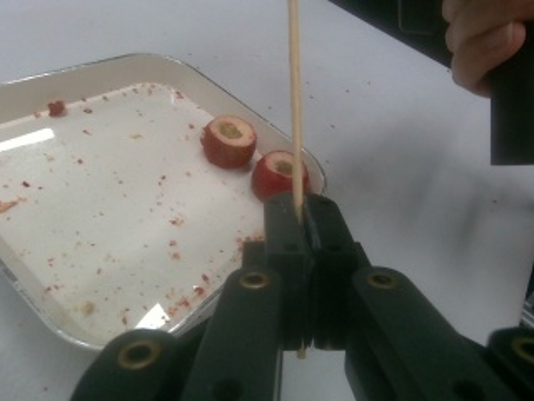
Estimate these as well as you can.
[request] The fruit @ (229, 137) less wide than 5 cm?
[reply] yep
